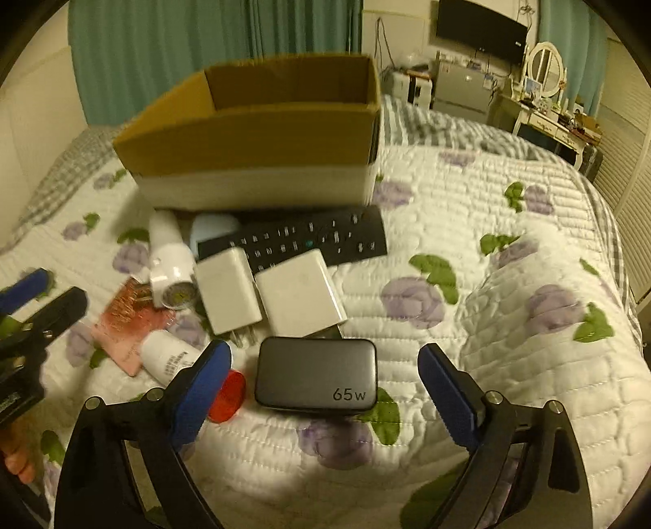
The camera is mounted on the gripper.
Depth reading at the surface at (526, 165)? A rough figure will do.
around 22cm

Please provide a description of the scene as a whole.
A bed with a white quilted cover patterned with purple flowers and green leaves holds an open cardboard box, a dark keyboard-like item, several power adapters and some white containers. Black gripper jaws with dark blue pads extend into the foreground. Teal curtains, a wall-mounted television and a dressing table with an oval mirror are visible in the background.

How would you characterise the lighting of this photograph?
Moderate, soft indoor lighting

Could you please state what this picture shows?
The picture shows black gripper jaws with dark blue pads in front of a bed on which an open cardboard box, power adapters and various small items have been placed.

